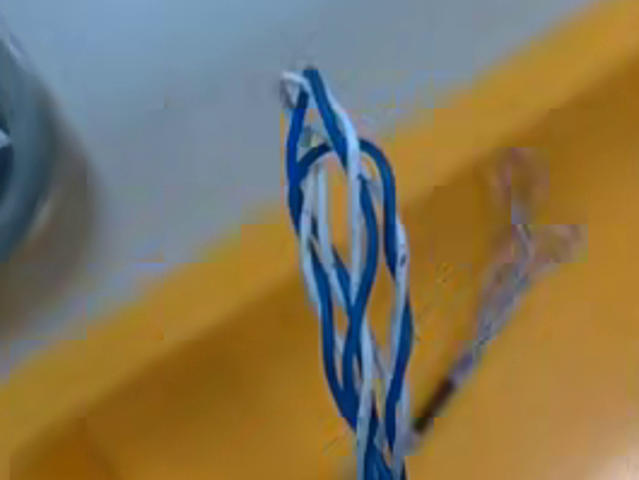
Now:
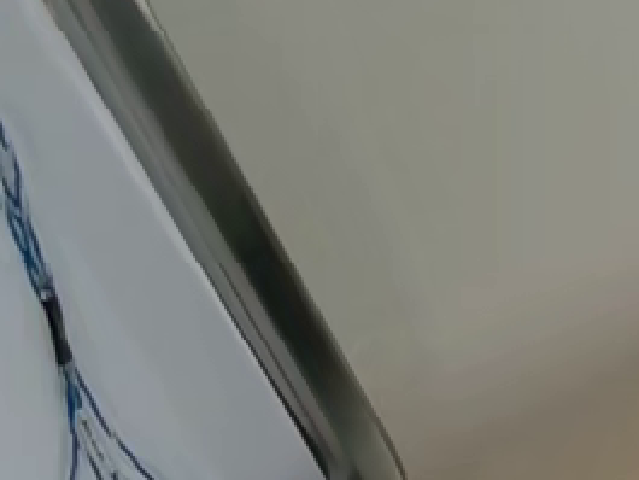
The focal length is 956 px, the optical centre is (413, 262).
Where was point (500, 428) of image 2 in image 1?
[184, 81]
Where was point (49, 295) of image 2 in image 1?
out of view
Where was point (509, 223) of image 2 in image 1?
out of view
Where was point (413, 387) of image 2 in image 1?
[87, 42]
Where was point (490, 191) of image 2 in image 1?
out of view
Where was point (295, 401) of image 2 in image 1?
out of view
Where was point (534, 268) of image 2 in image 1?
out of view
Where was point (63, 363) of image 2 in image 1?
out of view
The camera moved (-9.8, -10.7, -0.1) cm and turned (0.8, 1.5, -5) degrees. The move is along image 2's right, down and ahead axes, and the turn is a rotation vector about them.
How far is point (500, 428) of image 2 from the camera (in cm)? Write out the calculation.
Same point in image 1: (184, 81)
Lens distortion: small
Corrected for the turn = (184, 81) rotated by (-0.8, -1.5, 5) degrees = (174, 73)
Shift in y = 73 − 428 = -355 px
Pixels from centre = 73 − 262 = -189 px
Depth = (focal length × move down − pixels from centre × move ahead) / shift = (956 × (-10.7) − (-189) × (-0.1)) / (-355) = (-10229.2 − 18.9) / (-355) = -10248.1 / (-355) = 28.9 cm
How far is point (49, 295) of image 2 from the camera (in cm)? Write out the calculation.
Same point in image 1: out of view, so can't triangulate
Depth ≈ 25.9 cm
